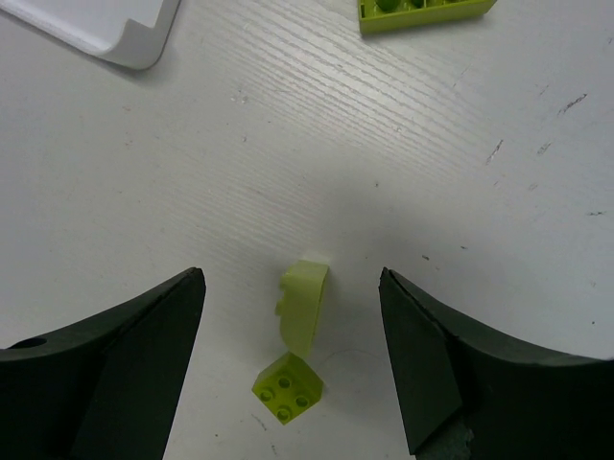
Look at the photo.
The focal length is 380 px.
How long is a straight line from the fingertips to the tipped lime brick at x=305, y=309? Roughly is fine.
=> 0.06 m.
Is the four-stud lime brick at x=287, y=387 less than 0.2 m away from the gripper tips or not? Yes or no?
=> Yes.
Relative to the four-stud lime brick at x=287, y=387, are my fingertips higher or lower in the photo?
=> Higher.
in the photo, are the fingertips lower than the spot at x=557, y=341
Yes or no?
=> No.
